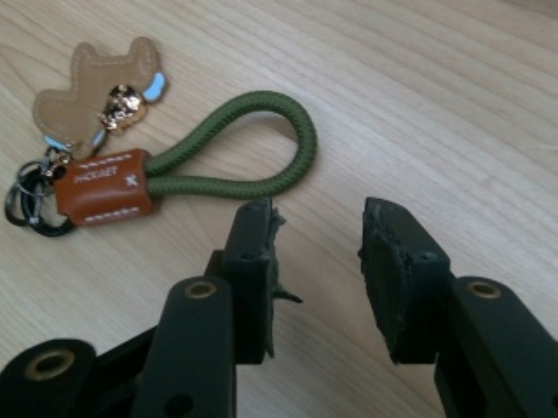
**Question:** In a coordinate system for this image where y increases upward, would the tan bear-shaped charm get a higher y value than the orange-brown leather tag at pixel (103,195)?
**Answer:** Yes

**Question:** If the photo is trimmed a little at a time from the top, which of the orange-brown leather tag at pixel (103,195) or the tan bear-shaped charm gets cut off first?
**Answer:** The tan bear-shaped charm

